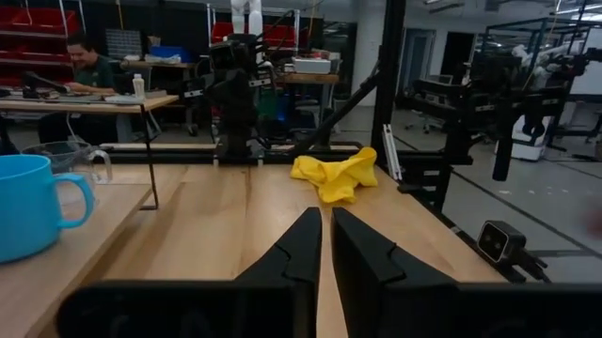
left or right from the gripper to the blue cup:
left
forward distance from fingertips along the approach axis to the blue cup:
0.175 metres
